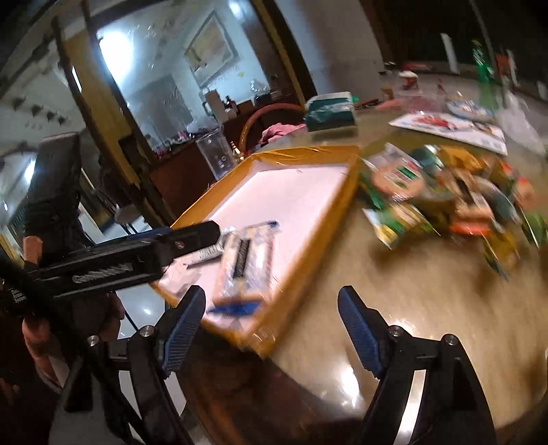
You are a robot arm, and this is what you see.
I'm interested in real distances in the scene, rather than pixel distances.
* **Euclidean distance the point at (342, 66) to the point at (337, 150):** 173.0 cm
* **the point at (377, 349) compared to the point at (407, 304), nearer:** The point at (377, 349)
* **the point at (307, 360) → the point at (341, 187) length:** 18.3 cm
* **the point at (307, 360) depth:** 16.5 cm
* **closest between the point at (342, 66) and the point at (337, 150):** The point at (337, 150)
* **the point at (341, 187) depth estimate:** 22.5 cm
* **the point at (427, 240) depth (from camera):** 20.2 cm
